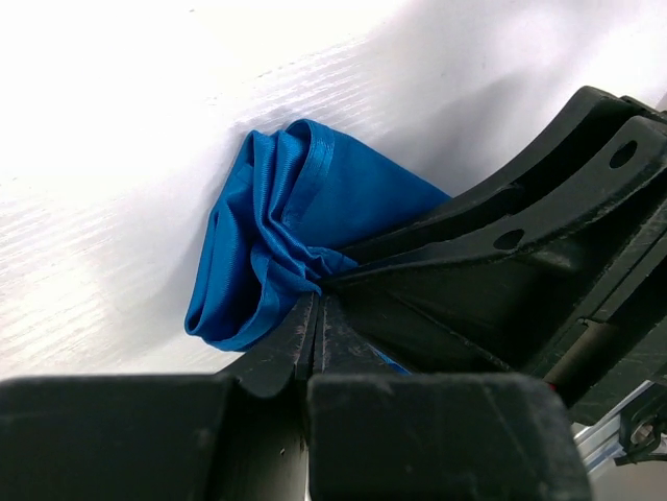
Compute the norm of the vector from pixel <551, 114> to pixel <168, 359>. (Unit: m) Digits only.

0.212

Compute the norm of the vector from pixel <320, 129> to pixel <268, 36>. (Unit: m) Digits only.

0.035

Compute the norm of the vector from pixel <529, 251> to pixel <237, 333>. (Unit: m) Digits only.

0.105

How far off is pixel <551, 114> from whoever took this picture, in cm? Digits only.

20.1

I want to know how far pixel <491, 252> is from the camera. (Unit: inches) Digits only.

4.5

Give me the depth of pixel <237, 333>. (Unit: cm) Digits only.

15.4

